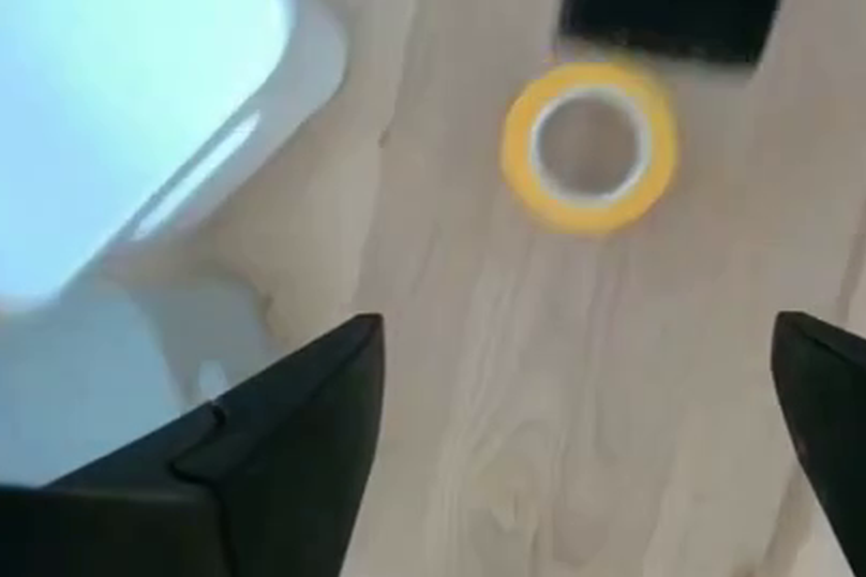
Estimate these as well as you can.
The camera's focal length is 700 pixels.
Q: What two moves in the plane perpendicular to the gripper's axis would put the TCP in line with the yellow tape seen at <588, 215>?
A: Right: 17 mm; down: 29 mm.
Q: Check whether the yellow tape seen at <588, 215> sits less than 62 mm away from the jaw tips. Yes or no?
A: No.
